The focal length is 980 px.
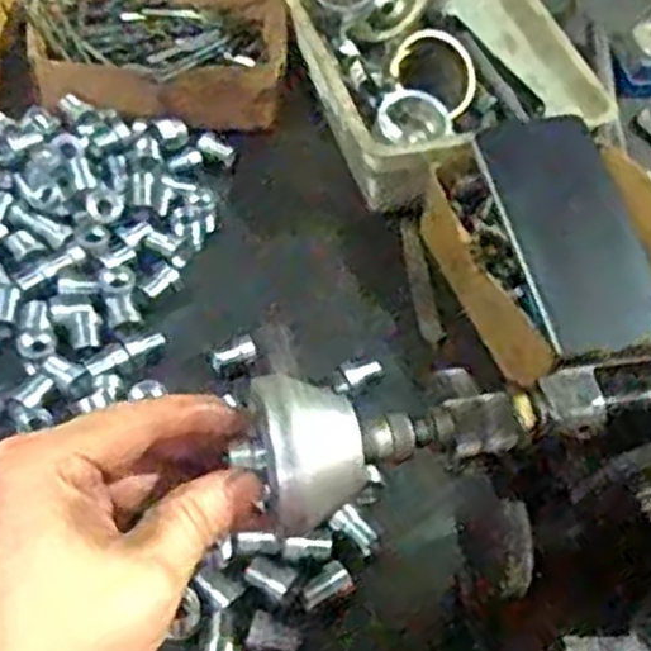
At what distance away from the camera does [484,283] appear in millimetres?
563

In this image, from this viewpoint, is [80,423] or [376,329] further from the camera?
[376,329]

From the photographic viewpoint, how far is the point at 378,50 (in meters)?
0.741

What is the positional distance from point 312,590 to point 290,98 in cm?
36.6

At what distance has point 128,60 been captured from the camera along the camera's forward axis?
0.692m

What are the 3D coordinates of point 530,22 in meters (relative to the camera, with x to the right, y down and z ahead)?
(0.143, -0.212, 0.699)

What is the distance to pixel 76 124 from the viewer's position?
0.638 meters

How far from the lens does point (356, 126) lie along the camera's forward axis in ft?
1.969

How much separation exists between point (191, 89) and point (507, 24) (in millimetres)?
238

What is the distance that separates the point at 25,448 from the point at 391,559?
0.775 ft

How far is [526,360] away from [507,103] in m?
0.231

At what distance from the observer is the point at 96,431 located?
0.938ft

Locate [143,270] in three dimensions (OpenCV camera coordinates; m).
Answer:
(-0.109, -0.033, 0.588)

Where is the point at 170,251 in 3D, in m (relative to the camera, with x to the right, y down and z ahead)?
(-0.094, -0.045, 0.594)

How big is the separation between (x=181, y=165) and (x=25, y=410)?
21.9 cm

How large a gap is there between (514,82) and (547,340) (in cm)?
26.2

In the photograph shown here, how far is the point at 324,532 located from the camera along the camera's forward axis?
47.0cm

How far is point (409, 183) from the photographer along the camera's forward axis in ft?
1.983

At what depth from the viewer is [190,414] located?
0.306 m
